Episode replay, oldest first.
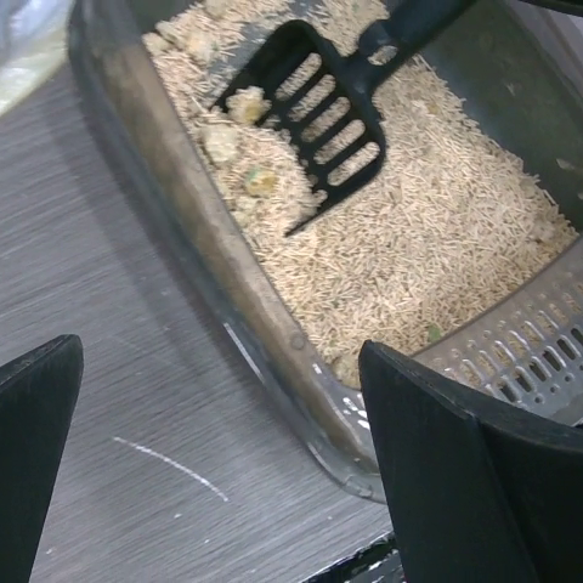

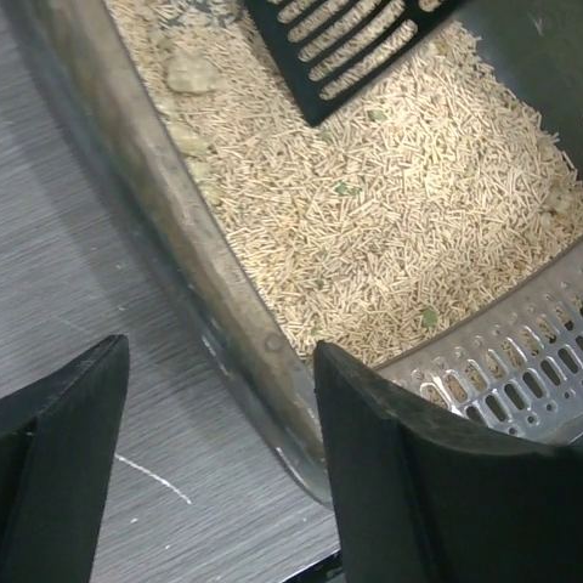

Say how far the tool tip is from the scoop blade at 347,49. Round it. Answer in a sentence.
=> Measured at the fingertips, my distance to the scoop blade at 347,49 is 17 centimeters.
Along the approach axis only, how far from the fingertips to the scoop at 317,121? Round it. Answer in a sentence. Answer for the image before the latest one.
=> In the gripper's forward direction, the gap from the tips to the scoop at 317,121 measures 17 centimeters.
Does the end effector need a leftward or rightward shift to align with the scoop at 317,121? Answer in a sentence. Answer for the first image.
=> To grasp the scoop at 317,121, the jaws have to slide right.
